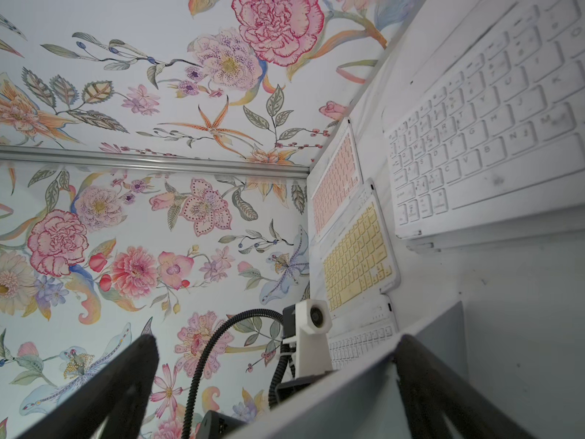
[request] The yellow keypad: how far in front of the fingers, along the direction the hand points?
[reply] 26 cm
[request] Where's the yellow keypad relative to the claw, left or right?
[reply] right
